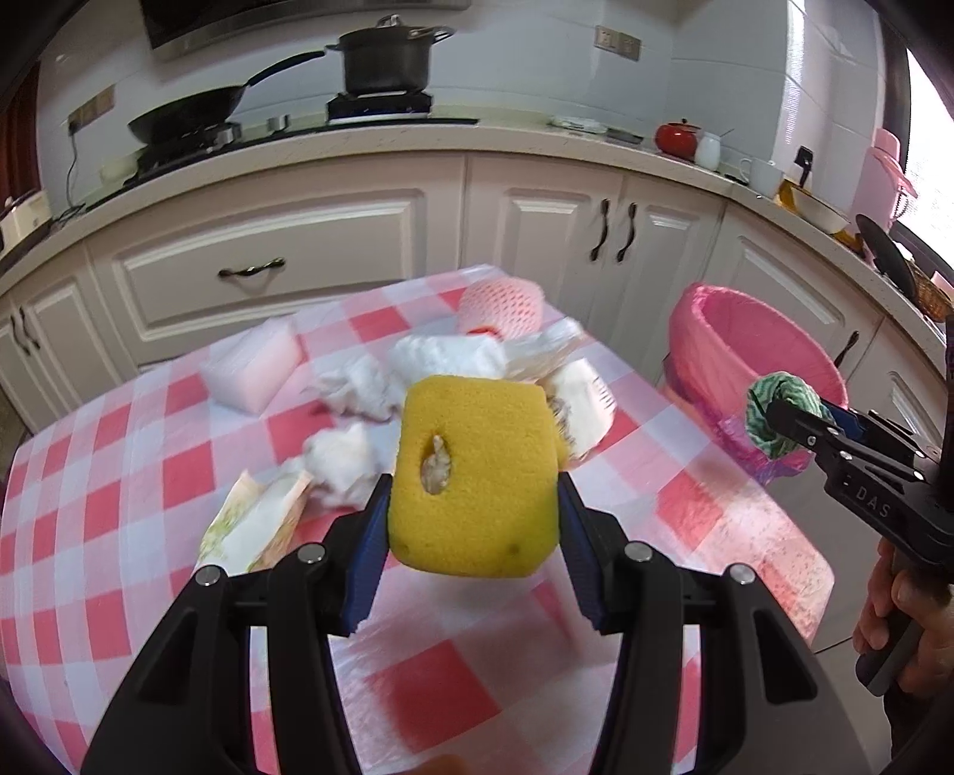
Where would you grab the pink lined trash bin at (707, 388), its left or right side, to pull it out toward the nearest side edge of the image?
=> right
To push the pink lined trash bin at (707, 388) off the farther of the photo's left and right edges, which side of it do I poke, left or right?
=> right
